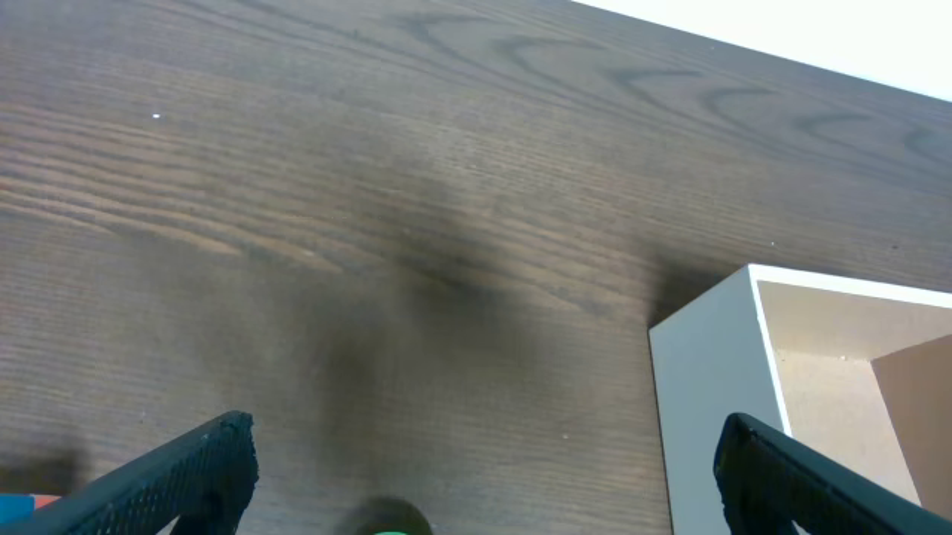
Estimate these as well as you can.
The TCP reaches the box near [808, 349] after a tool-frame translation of 23.6 cm to the right, 13.2 cm down and 21.4 cm forward.
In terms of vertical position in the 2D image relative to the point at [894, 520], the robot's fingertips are further up.
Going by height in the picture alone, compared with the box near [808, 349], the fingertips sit lower.
